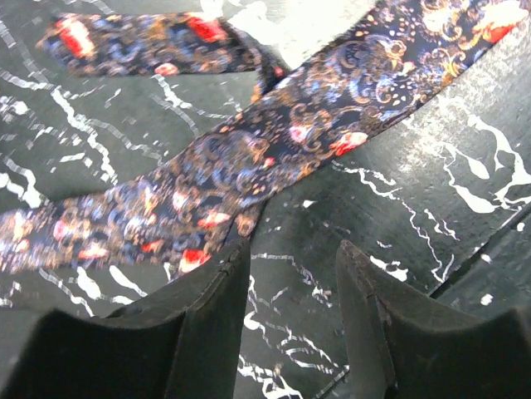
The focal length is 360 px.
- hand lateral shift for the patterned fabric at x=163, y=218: left by 3.2 inches
